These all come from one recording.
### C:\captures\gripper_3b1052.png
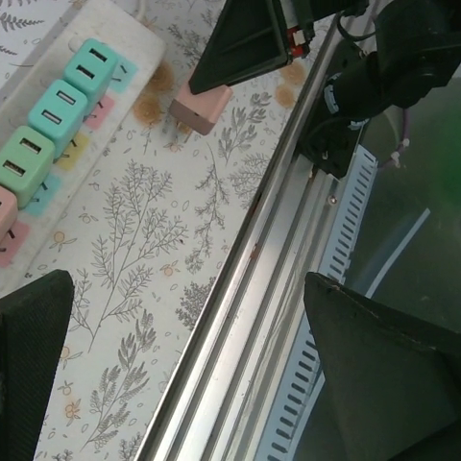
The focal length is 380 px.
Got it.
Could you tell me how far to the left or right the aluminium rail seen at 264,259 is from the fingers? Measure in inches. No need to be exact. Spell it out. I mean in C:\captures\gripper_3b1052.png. three inches right
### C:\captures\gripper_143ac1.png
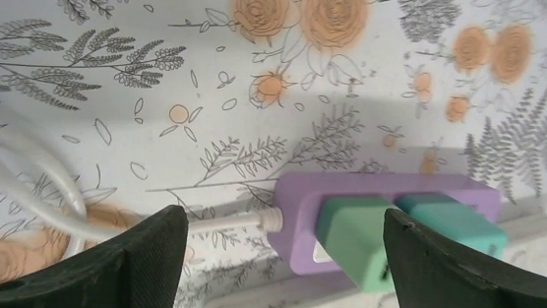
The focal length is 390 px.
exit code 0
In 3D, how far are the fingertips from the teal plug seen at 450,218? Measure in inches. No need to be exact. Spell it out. four inches
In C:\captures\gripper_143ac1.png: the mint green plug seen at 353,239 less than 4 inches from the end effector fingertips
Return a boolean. true
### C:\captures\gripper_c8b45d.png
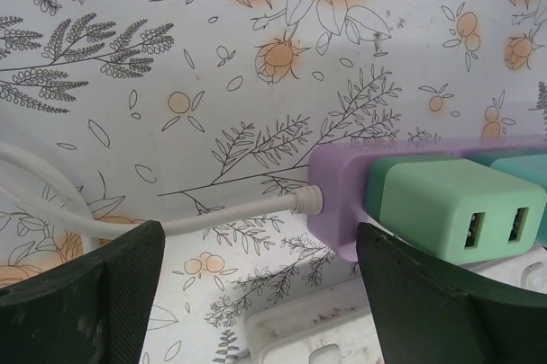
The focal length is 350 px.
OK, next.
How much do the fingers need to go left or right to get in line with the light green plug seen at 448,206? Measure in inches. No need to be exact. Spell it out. two inches right
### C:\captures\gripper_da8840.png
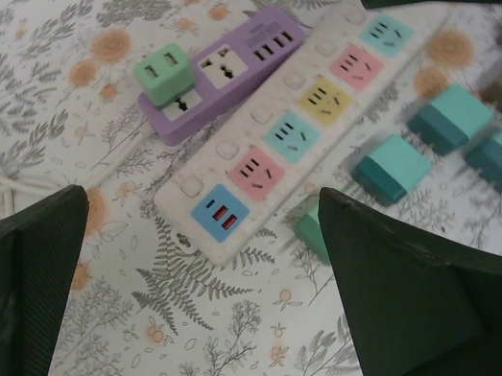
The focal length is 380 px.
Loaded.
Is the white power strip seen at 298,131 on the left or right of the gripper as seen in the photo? right
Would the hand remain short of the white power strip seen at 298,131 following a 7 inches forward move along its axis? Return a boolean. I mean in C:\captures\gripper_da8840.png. false
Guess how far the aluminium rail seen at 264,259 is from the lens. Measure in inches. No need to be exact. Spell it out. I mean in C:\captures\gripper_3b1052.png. fifteen inches
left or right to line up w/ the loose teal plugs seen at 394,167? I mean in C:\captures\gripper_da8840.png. right
